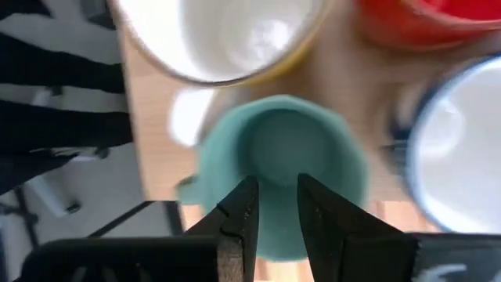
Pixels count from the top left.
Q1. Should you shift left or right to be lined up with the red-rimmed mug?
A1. Right

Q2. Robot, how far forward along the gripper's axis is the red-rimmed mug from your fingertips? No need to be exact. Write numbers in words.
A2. Two centimetres

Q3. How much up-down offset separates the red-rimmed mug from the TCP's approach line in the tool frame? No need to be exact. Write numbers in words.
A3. Up: six centimetres

